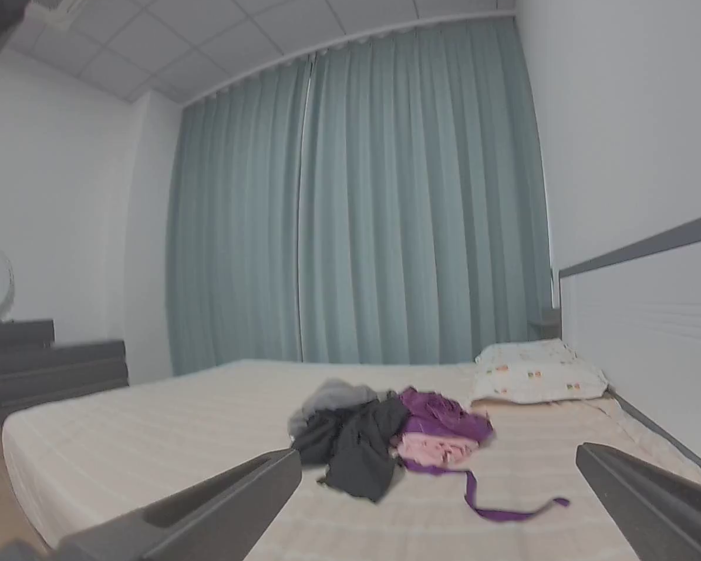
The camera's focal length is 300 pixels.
Prompt: Okay, point [413, 350] versus point [164, 262]: which one's closer to the camera?
Response: point [413, 350]

Prompt: What's the range from the camera to point [225, 281]?
Response: 257 cm

Prompt: camera to point [162, 229] distance pls
Response: 290 cm

Prompt: Need to know how much deeper point [203, 108] is than point [403, 83].
Response: 91 cm

Prompt: Point [196, 66]: more than 400 cm from the lens or not? (yes/no)
Response: no

Prompt: how far apart point [162, 229] and point [164, 262]
Response: 32 cm

